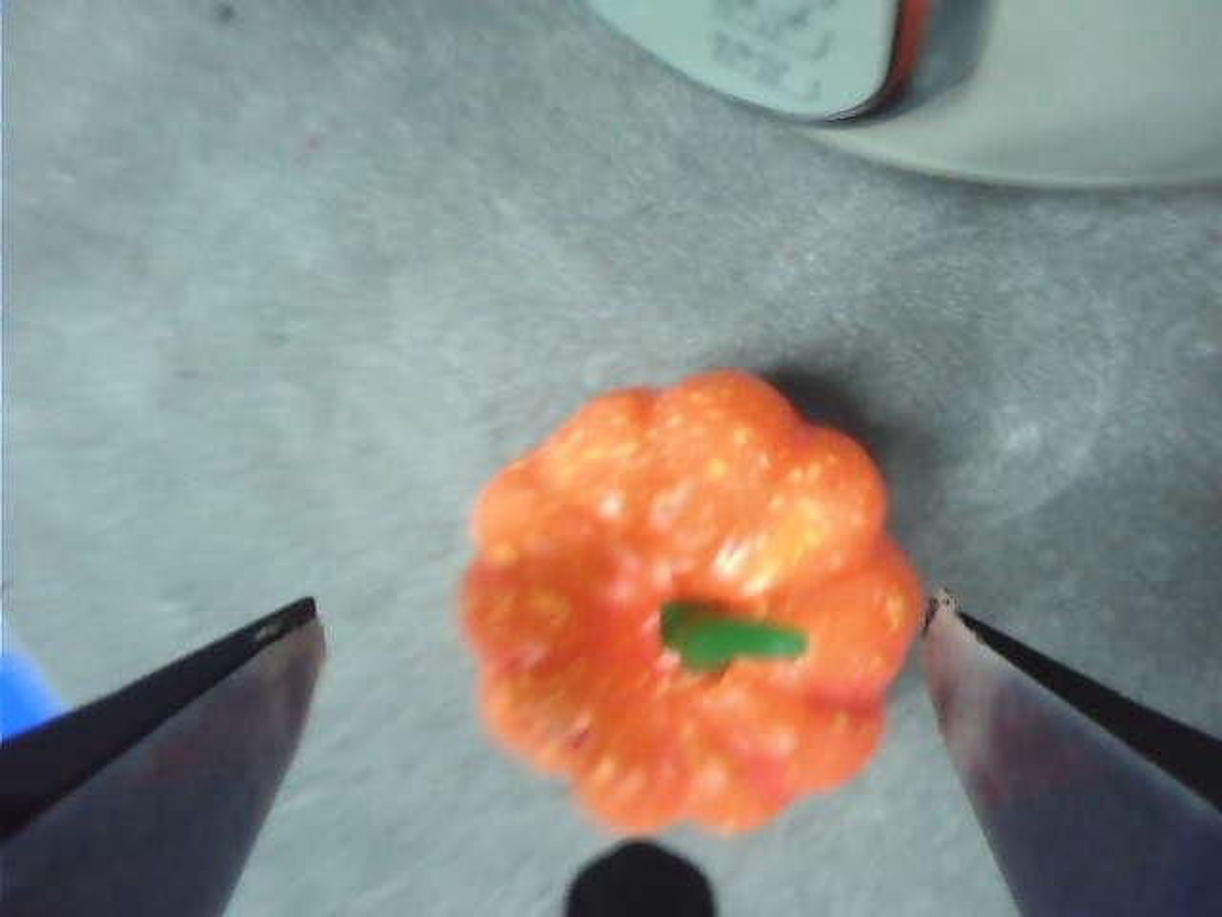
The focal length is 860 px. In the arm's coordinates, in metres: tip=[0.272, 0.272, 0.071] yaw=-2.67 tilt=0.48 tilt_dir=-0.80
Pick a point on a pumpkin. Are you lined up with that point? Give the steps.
Pumpkin: pixel (692, 598)
Going straight down, the gripper lands at: (634, 615)
Error right in the picture ≈ 0.009 m
Error up in the picture ≈ 0.003 m
Picture right, in the arm's axes = (cos(yaw), sin(yaw)) = (cos(-2.67), sin(-2.67)) = (-0.891, -0.454)
Picture up, in the arm's axes = (-sin(yaw), cos(yaw)) = (0.454, -0.891)
Move = error right × picture right + error up × picture up = 0.009 × (-0.891, -0.454) + 0.003 × (0.454, -0.891) = (-0.007, -0.007) m
New position = tip + move = (0.272, 0.272) + (-0.007, -0.007) = (0.265, 0.265) m
Length of the move = √((-0.007)² + (-0.007)²) = 0.010 m
Lined up (within 0.02 m)? 0.010 < 0.02, so yes
